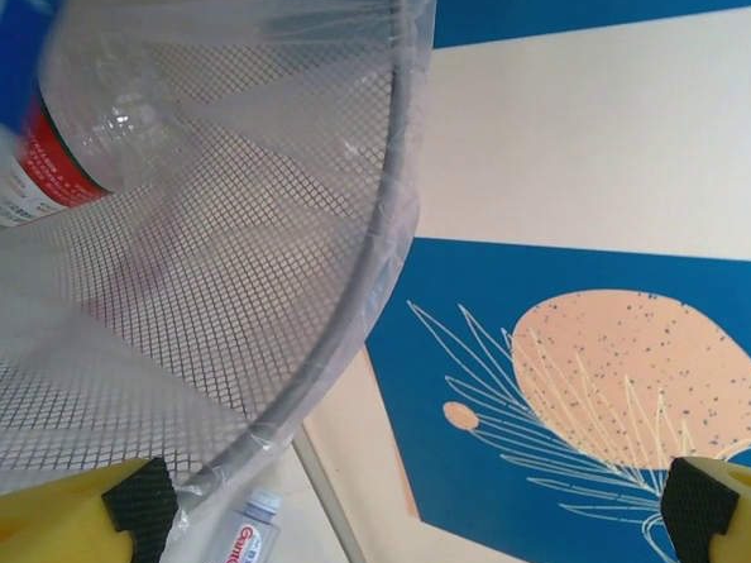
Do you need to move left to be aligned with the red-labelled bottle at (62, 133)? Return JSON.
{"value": true}
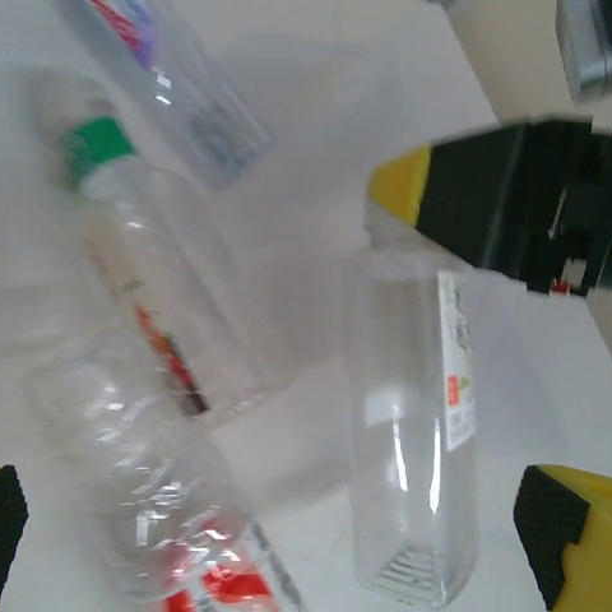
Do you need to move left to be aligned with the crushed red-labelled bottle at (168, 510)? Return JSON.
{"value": true}
